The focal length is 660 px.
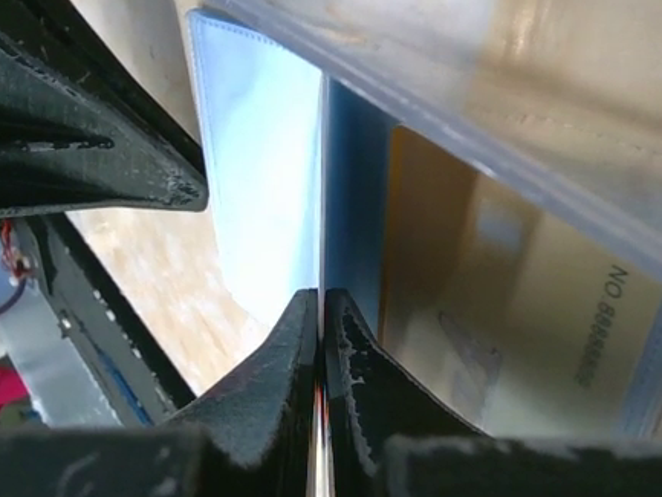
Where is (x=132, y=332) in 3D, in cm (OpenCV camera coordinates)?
(-11.8, 4.9, 39.8)

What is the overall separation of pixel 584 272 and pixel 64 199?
15.4cm

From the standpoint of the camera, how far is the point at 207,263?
0.842 ft

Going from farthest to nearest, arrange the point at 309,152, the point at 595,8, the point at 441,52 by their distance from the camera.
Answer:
the point at 309,152
the point at 441,52
the point at 595,8

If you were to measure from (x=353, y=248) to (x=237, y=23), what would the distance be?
0.060m

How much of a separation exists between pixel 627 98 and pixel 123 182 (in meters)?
0.152

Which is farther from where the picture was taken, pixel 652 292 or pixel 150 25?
pixel 150 25

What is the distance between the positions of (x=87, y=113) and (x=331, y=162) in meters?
0.082

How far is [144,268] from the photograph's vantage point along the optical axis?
325 millimetres

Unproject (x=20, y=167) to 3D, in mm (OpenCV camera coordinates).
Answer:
(-93, -24, 197)

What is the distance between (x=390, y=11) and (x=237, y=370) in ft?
0.246

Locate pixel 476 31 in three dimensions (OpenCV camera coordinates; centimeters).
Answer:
(2.5, -3.8, 11.3)

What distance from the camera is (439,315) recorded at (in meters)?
0.151

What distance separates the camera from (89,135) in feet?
0.624

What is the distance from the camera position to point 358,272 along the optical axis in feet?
0.532

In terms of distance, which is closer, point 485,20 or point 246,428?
point 246,428

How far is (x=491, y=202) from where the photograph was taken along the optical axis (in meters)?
0.124

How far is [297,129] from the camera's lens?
0.154 meters

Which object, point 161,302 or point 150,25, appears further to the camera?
point 161,302

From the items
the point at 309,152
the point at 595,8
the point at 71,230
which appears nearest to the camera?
the point at 595,8

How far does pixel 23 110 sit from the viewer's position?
183 mm

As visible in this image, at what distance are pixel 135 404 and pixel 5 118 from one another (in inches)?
11.52

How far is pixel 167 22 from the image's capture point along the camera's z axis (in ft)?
0.673
